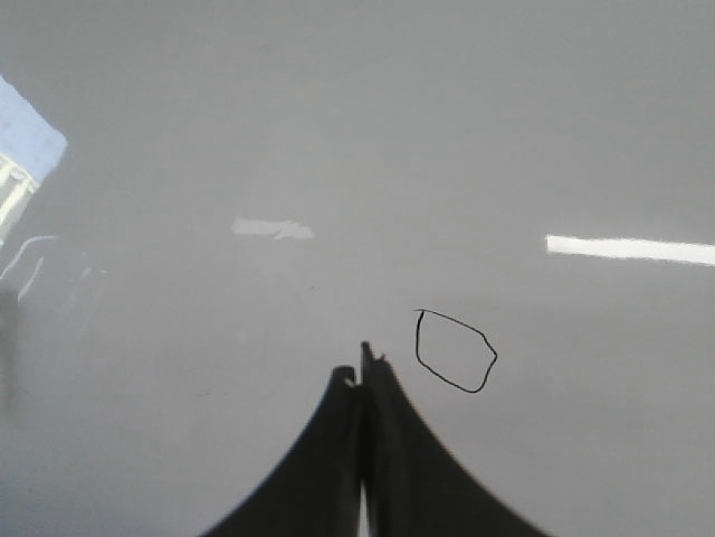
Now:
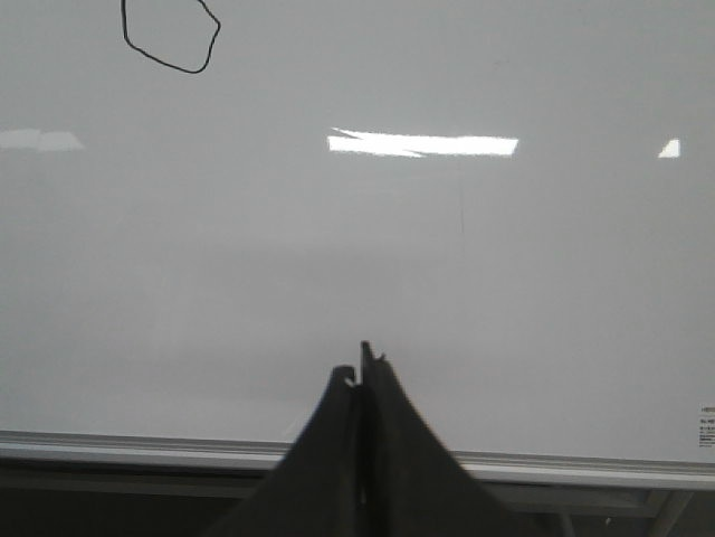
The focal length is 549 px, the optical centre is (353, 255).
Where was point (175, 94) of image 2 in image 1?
[454, 409]
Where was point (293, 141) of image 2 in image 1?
[559, 470]
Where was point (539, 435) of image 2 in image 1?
out of view
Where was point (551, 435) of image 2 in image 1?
out of view
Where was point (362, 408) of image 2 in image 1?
on the gripper
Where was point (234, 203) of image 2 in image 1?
hidden
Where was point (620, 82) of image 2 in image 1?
out of view
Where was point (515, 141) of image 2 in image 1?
out of view
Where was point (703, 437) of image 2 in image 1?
out of view
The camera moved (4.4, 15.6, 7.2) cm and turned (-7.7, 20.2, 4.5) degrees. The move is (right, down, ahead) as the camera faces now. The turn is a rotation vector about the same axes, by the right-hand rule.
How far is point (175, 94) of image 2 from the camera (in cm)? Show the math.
Same point in image 1: (454, 409)
Lens distortion: small
Corrected for the turn = (454, 409) rotated by (7.7, -20.2, -4.5) degrees = (267, 330)
Parallax in y = 330 - 94 = 236 px
Pixels from centre = 330 - 255 = 75 px
Depth = (focal length × move down - pixels from centre × move ahead) / parallax = (549 × 15.6 - 75 × 7.2) / 236 = (8564.4 - 540) / 236 = 8024.4 / 236 = 34.0 cm
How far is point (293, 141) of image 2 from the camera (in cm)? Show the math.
Same point in image 1: (559, 470)
Lens distortion: small
Corrected for the turn = (559, 470) rotated by (7.7, -20.2, -4.5) degrees = (364, 369)
Parallax in y = 369 - 141 = 228 px
Pixels from centre = 369 - 255 = 114 px
Depth = (focal length × move down - pixels from centre × move ahead) / parallax = (549 × 15.6 - 114 × 7.2) / 228 = (8564.4 - 820.8) / 228 = 7743.6 / 228 = 34.0 cm
